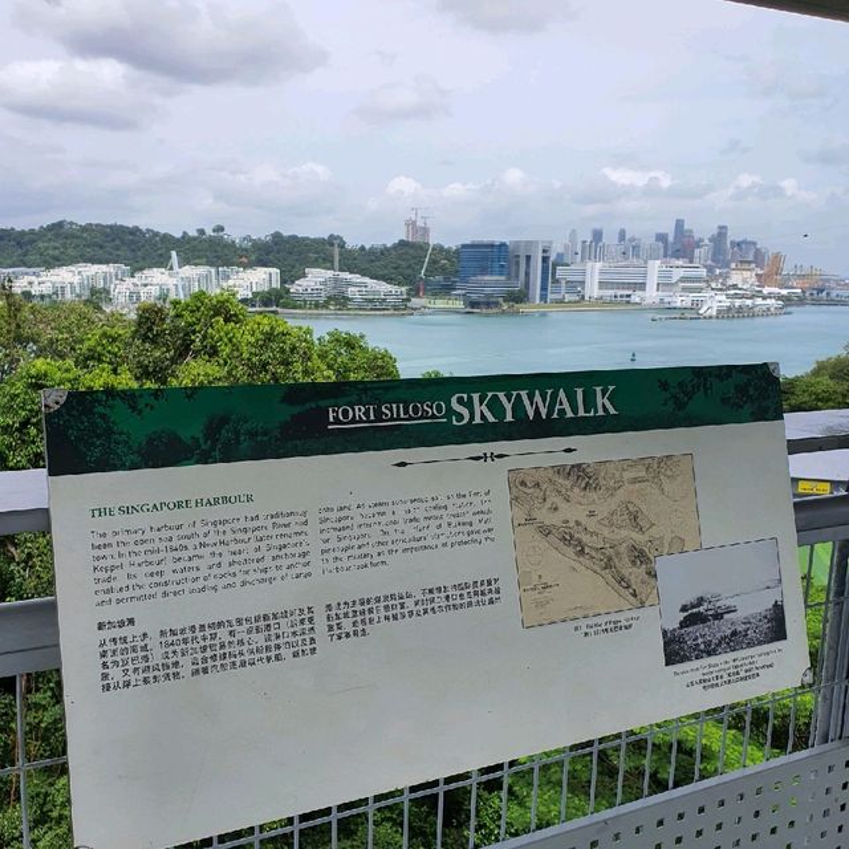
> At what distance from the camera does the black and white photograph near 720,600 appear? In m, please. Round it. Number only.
1.7
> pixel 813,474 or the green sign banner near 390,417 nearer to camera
green sign banner near 390,417
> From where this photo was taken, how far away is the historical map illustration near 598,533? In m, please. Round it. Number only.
1.6
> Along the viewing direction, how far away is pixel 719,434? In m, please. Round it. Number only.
1.7
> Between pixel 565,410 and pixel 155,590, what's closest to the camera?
pixel 155,590
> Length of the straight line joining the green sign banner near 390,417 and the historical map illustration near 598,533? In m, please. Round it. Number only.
0.3
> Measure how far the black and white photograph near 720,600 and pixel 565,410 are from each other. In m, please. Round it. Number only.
0.3
